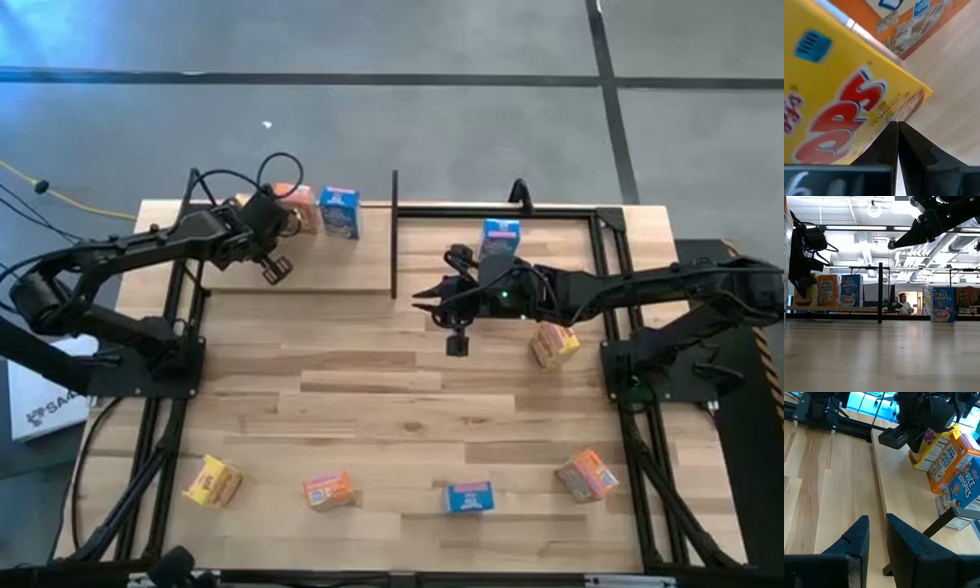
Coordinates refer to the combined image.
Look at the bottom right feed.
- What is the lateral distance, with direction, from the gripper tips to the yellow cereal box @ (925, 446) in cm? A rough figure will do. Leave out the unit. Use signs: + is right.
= 14
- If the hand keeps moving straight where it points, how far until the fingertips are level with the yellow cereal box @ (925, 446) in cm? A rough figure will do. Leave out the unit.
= 34
